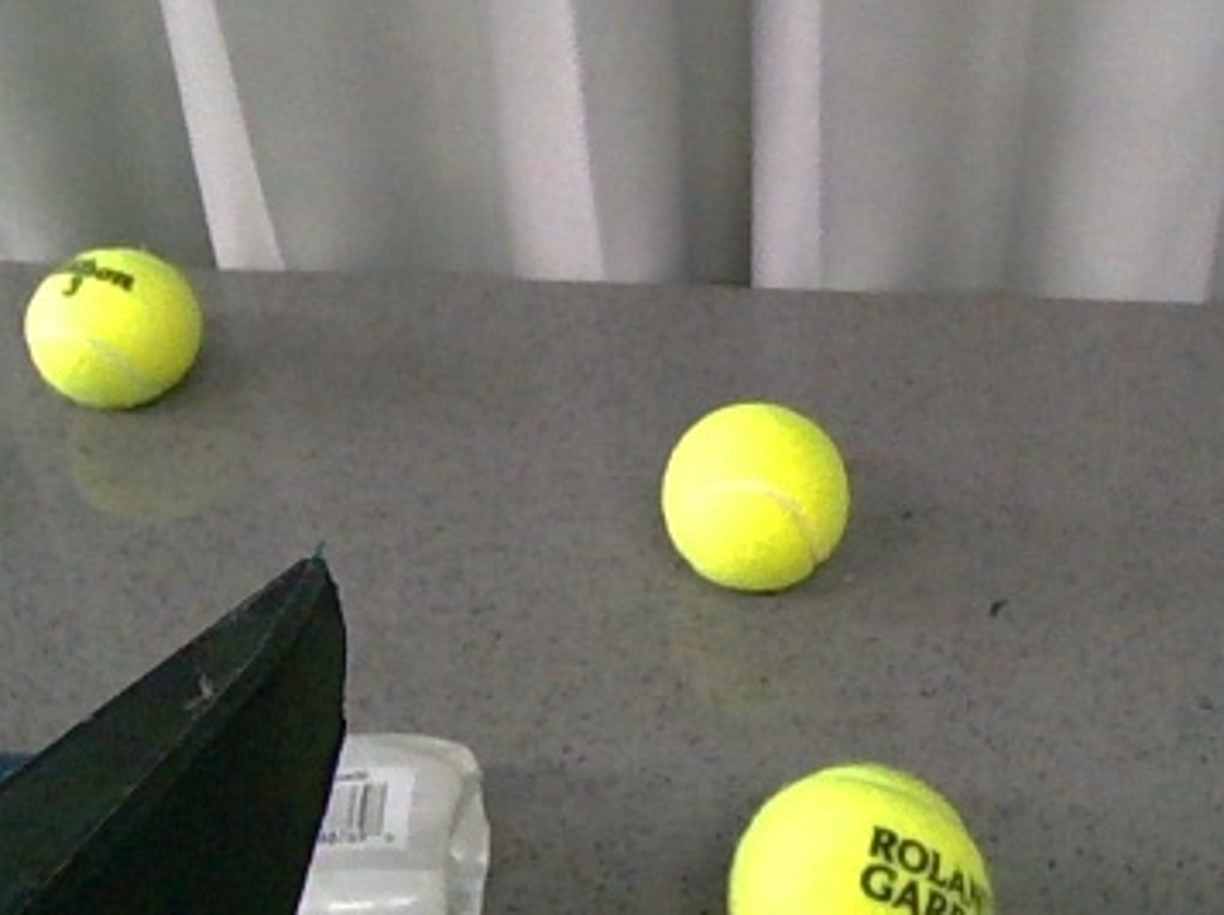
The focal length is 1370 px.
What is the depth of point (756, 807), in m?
0.421
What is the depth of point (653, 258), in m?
0.712
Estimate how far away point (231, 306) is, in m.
0.678
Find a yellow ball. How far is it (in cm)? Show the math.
Pixel: (858, 899)
Opposite edges: (732, 908), (992, 908)
Size in pixels = 992 − 732 = 260 px
True size ≈ 6.5 cm
Depth = focal length × true size / size in pixels = 1370 × 6.5 / 260 = 34.2 cm
